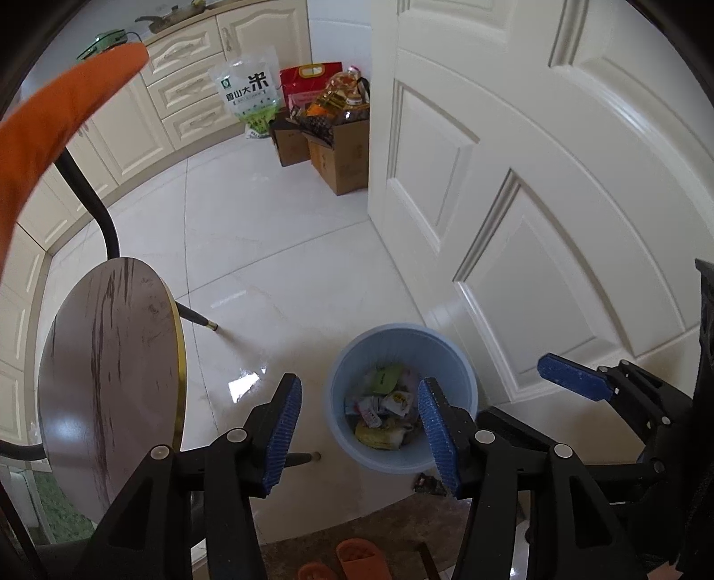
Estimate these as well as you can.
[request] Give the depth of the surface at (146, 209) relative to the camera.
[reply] About 990 mm.
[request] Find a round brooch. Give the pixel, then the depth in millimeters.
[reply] I can't tell, because I don't see any round brooch.
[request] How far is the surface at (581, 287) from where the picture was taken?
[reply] Close to 220 mm.
